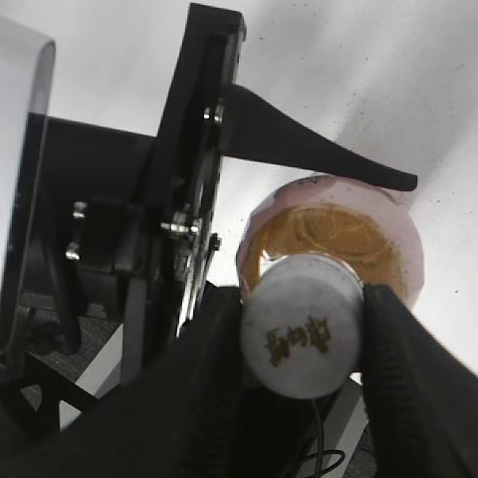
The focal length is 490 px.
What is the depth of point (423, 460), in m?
0.067
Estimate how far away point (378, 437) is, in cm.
10.0
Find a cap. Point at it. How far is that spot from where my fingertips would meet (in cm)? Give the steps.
Where the fingertips would meet: pixel (304, 322), depth ~ 12.1 cm
Cap: pixel (301, 338), depth ~ 10.6 cm
Forward = object depth - fingertip depth = 10.6 - 12.1 = -1.5 cm
Right of the fingertips ~ -0.1 cm
Down from the fingertips ~ 0.0 cm
Distance = sqrt(forward**2 + right**2 + down**2) = sqrt((-1.5)**2 + (-0.1)**2 + 0.0**2) = 1.5 cm
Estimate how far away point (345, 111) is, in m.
0.309
